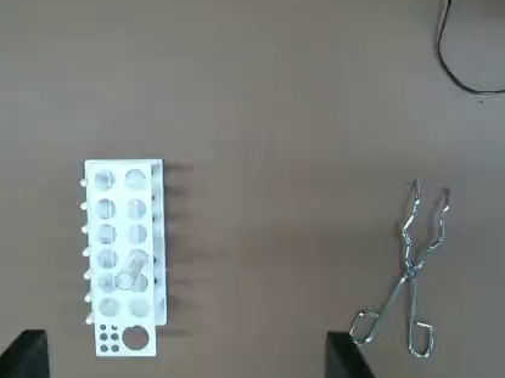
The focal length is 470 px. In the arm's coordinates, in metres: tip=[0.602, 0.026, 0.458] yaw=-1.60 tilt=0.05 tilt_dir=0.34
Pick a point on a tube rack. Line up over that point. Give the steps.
Tube rack: pixel (124, 254)
Spot straight below the gripper: (221, 197)
Error right in the image ≈ -0.105 m
Error up in the image ≈ -0.054 m
Image right, in the arm's axes = (cos(yaw), sin(yaw)) = (cos(-1.60), sin(-1.60)) = (-0.029, -1.000)
Image up, in the arm's axes = (-sin(yaw), cos(yaw)) = (1.000, -0.029)
Move = error right × image right + error up × image up = -0.105 × (-0.029, -1.000) + (-0.054) × (1.000, -0.029) = (-0.051, 0.107) m
Goal = tip + move = (0.602, 0.026) + (-0.051, 0.107) = (0.551, 0.133) m
Distance to move = √((-0.051)² + 0.107²) = 0.119 m
Lined up to begin with (within 0.02 m)? 0.119 ≥ 0.02, so no
